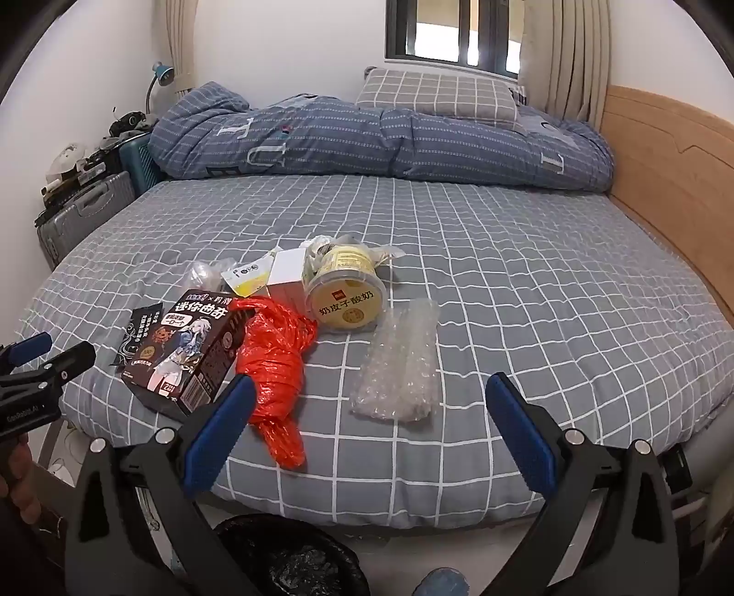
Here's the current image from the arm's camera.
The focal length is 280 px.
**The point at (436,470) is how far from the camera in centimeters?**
20.3 cm

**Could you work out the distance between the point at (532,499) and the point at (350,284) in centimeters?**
28.4 cm

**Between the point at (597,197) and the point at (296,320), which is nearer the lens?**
The point at (296,320)

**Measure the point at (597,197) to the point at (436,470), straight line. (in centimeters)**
124.1 cm

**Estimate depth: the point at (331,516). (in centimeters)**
18.8 cm

